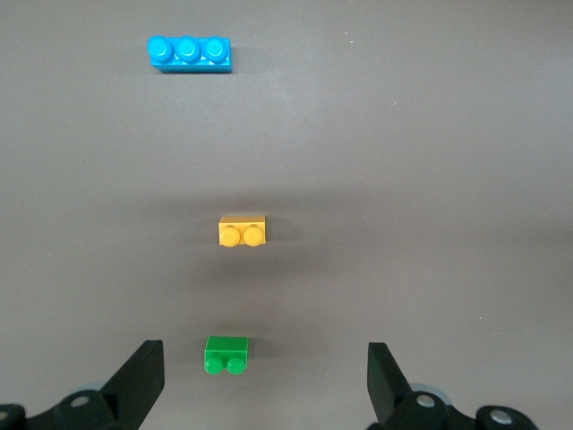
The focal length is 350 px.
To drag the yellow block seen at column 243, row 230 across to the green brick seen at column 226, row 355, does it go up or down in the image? down
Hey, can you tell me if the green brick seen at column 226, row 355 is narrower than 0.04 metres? no
